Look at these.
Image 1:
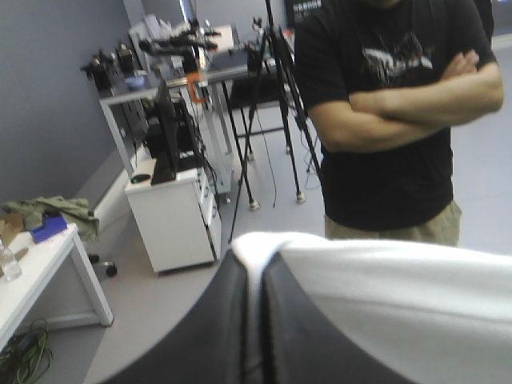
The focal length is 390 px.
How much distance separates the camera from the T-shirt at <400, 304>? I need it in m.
Approx. 0.13 m.
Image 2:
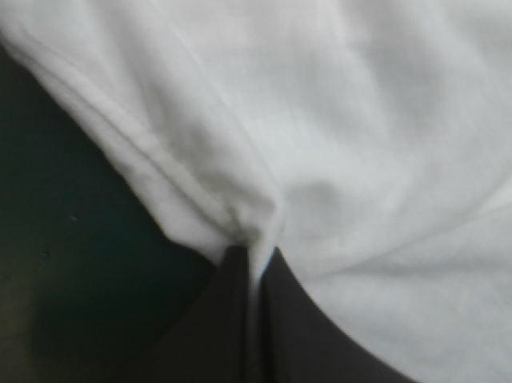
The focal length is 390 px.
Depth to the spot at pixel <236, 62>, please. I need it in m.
Approx. 0.12 m.
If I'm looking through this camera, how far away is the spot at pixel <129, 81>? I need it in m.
Approx. 0.11 m.
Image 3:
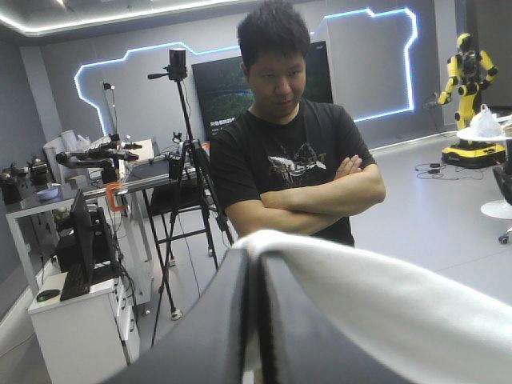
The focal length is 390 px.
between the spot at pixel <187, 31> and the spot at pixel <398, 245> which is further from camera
The spot at pixel <187, 31>.
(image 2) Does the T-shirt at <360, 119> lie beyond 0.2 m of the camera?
No.
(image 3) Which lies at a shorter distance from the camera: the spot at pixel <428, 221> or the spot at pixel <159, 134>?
The spot at pixel <428, 221>.
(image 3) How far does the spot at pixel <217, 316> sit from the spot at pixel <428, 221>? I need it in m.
Approx. 3.55 m.
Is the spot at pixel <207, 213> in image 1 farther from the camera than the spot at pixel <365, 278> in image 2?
Yes.
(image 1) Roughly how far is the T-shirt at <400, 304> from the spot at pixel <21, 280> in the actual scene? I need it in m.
Approx. 1.70 m.
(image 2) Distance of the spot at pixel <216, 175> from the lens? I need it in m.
Approx. 0.11 m.
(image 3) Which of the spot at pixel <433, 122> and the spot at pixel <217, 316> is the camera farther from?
The spot at pixel <433, 122>.
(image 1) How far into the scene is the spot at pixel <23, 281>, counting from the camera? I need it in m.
Approx. 1.50 m.
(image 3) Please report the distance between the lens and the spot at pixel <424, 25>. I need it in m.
Approx. 4.95 m.
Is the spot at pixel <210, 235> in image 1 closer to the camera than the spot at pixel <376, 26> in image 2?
No.
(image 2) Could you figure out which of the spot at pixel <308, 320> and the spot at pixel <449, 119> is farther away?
The spot at pixel <449, 119>.
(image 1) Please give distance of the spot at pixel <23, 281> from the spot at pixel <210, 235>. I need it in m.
Approx. 1.06 m.
